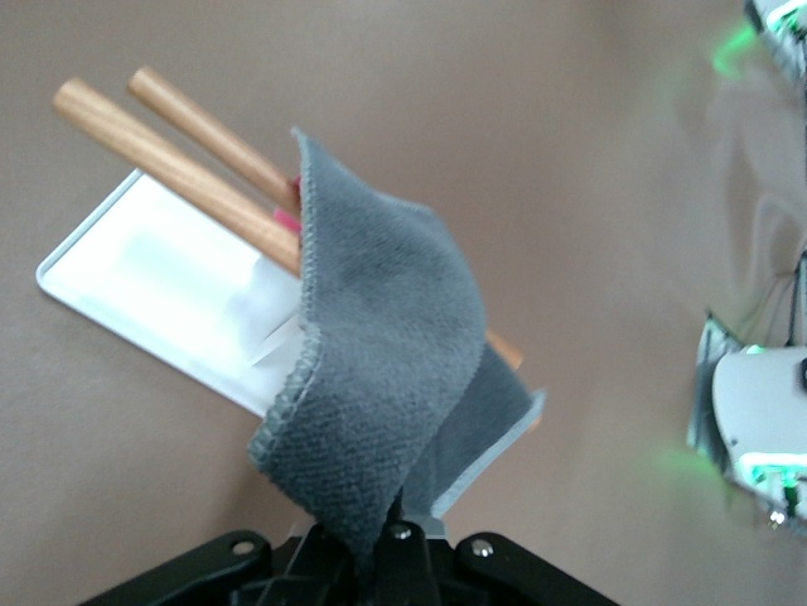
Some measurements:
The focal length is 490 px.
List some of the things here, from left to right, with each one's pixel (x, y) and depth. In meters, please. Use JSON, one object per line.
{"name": "wooden stick", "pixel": [96, 115], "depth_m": 0.164}
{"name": "white plastic tray", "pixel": [146, 265], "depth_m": 0.283}
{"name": "wooden stick", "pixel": [148, 86], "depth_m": 0.209}

